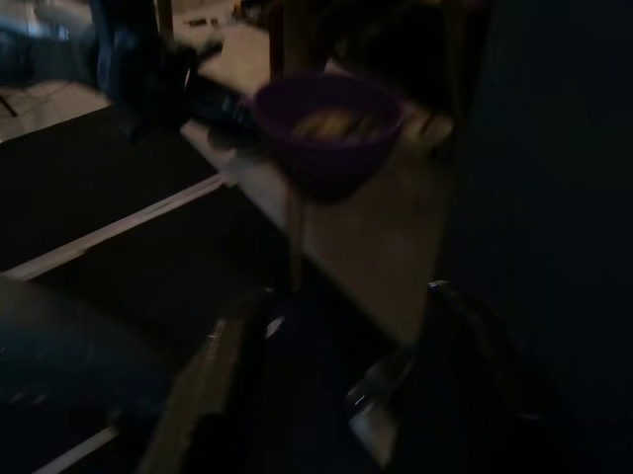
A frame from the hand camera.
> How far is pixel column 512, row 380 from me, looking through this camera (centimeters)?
Pixel column 512, row 380 has a depth from the camera of 7.3 cm.
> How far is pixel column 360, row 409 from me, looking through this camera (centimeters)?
Pixel column 360, row 409 has a depth from the camera of 88.0 cm.
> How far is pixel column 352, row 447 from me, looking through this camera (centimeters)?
Pixel column 352, row 447 has a depth from the camera of 83.4 cm.
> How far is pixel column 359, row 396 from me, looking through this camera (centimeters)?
Pixel column 359, row 396 has a depth from the camera of 89.6 cm.
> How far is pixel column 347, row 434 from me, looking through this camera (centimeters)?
Pixel column 347, row 434 has a depth from the camera of 84.9 cm.
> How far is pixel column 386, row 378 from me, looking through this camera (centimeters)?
Pixel column 386, row 378 has a depth from the camera of 91.2 cm.
